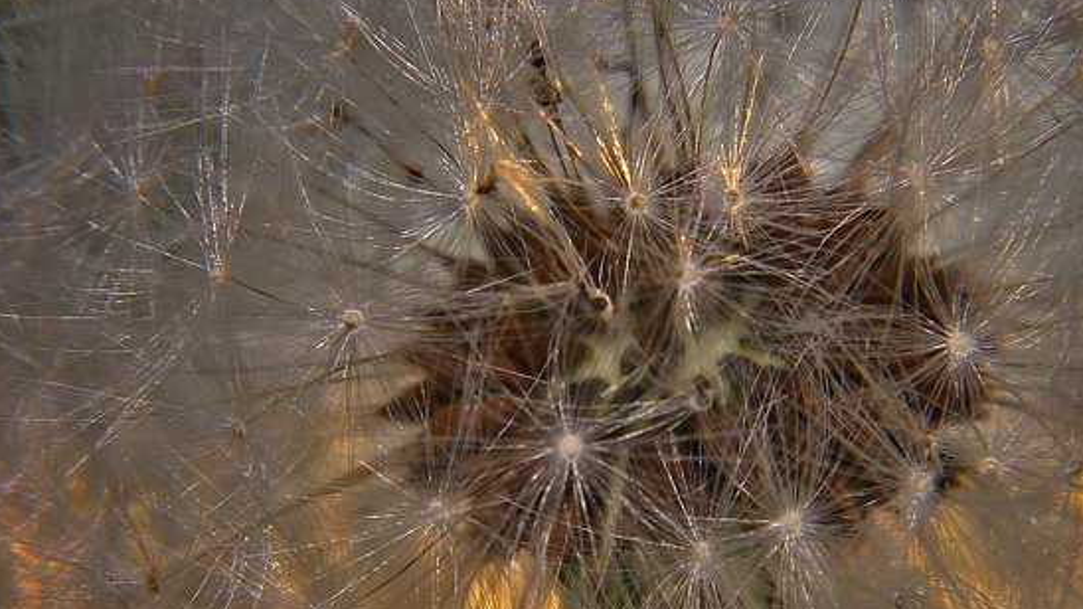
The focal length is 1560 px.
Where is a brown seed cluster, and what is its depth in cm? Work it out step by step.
Position in the image: (684, 360)
Endpoints: (390, 402), (977, 339)
Size in the image = sqrt((977 - 390)**2 + (402 - 339)**2) = 590 px
Real size ~ 1.5 cm
Depth = focal length * real size / size in the image = 1560 * 1.5 / 590 = 4.0 cm
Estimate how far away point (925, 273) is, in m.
0.039
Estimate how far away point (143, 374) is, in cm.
4.0
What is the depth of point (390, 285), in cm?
3.9
